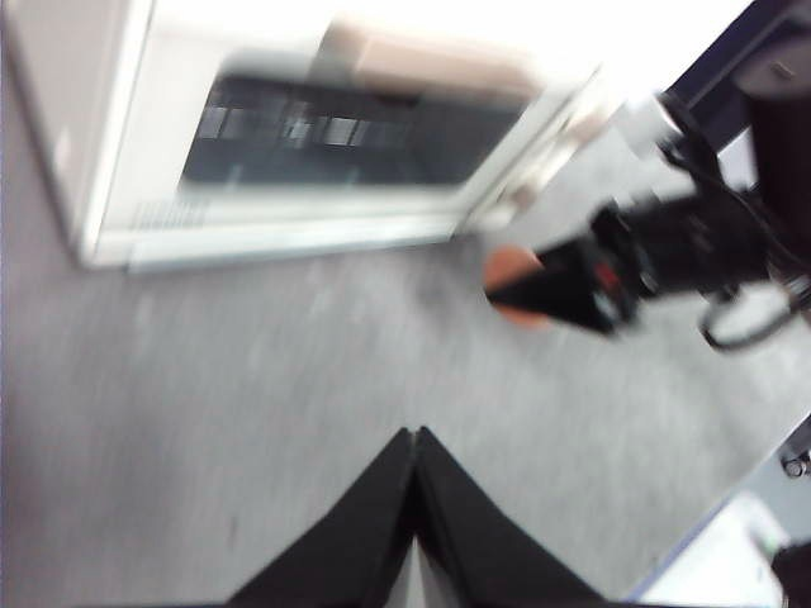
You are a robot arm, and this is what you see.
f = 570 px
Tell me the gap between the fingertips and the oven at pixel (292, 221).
0.289 m.
